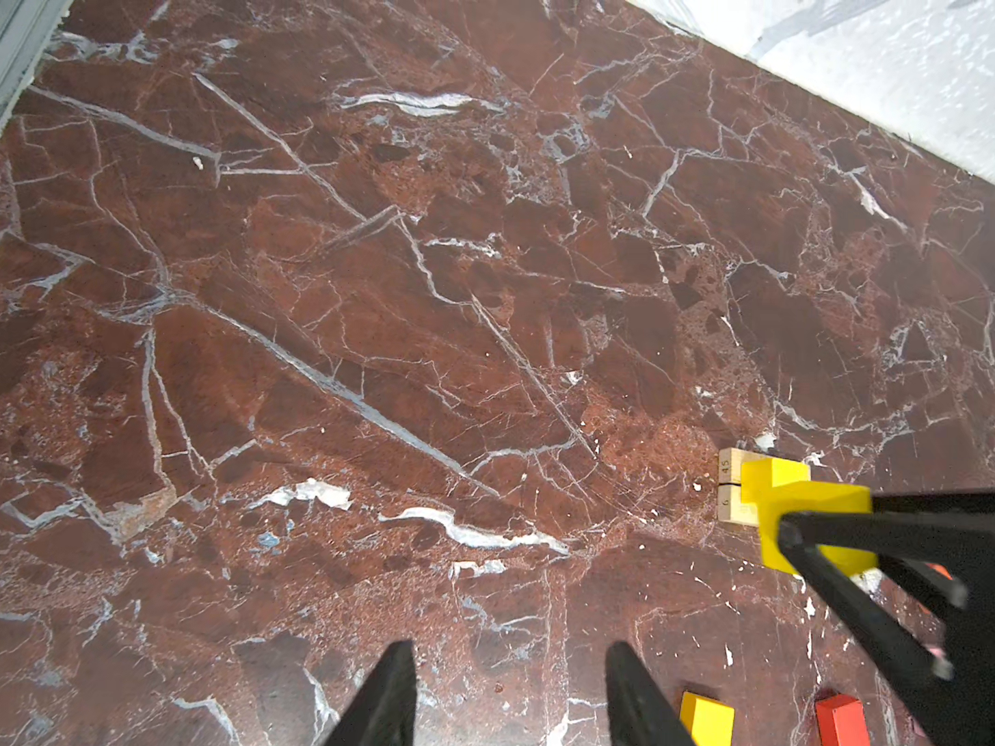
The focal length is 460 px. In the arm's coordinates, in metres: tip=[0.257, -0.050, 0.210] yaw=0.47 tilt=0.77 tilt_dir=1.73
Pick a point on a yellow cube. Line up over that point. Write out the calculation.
Yellow cube: at (708, 719)
Spot straight below the gripper: (418, 585)
Offset right in the picture ≈ 0.191 m
Offset up in the picture ≈ -0.084 m
Picture right, in the arm's axes = (cos(yaw), sin(yaw)) = (cos(0.47), sin(0.47)) = (0.892, 0.453)
Picture up, in the arm's axes = (-sin(yaw), cos(yaw)) = (-0.453, 0.892)
Move = offset right × picture right + offset up × picture up = 0.191 × (0.892, 0.453) + (-0.084) × (-0.453, 0.892) = (0.208, 0.012) m
New position = tip + move = (0.257, -0.050) + (0.208, 0.012) = (0.465, -0.038) m
Distance to move = √(0.208² + 0.012²) = 0.208 m
Lined up before moving (within 0.02 m)? 0.208 ≥ 0.02, so no
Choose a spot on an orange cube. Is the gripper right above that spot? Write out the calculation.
Orange cube: at (845, 742)
Spot straight below the gripper: (418, 585)
Offset right in the picture ≈ 0.305 m
Offset up in the picture ≈ -0.109 m
Picture right, in the arm's axes = (cos(yaw), sin(yaw)) = (cos(0.47), sin(0.47)) = (0.892, 0.453)
Picture up, in the arm's axes = (-sin(yaw), cos(yaw)) = (-0.453, 0.892)
Move = offset right × picture right + offset up × picture up = 0.305 × (0.892, 0.453) + (-0.109) × (-0.453, 0.892) = (0.321, 0.041) m
New position = tip + move = (0.257, -0.050) + (0.321, 0.041) = (0.578, -0.009) m
Distance to move = √(0.321² + 0.041²) = 0.324 m
Lined up (within 0.02 m)? 0.324 ≥ 0.02, so no
